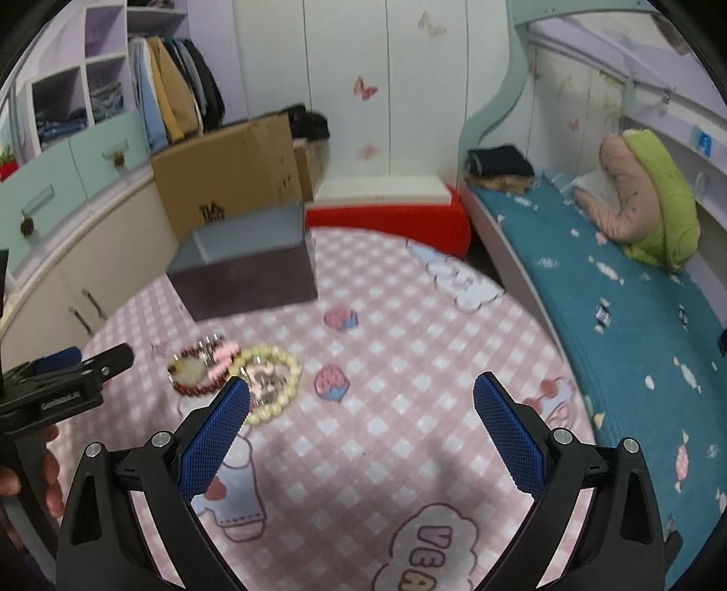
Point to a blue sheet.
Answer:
(614, 291)

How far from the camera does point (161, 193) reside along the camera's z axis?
78.2 cm

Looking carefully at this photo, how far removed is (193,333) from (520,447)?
0.965ft

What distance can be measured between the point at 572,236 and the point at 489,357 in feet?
3.38

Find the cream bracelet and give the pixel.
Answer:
(273, 387)

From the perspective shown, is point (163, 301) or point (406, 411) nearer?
point (406, 411)

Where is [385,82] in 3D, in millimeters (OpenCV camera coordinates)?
(134, -1093, 1078)

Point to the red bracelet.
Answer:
[200, 368]

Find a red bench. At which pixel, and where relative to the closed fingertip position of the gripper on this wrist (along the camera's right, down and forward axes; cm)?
(391,214), offset (14.7, -43.6, 109.7)

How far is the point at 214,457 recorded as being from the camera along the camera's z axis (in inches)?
2.96

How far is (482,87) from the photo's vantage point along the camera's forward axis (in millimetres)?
1027

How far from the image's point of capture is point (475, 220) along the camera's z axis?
119.8cm

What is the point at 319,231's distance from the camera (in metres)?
0.38

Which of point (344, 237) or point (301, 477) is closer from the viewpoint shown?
point (301, 477)

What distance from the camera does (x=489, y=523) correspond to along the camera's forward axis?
120 millimetres

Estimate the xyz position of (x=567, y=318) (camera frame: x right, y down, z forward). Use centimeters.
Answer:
(54.0, 4.2, 57.9)

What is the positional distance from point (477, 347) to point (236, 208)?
2.856 ft

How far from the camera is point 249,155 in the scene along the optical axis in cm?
70.2

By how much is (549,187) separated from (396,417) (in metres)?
1.64

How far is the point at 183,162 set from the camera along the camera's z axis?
703 mm

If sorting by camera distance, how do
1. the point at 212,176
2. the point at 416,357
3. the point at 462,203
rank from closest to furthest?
the point at 416,357
the point at 212,176
the point at 462,203
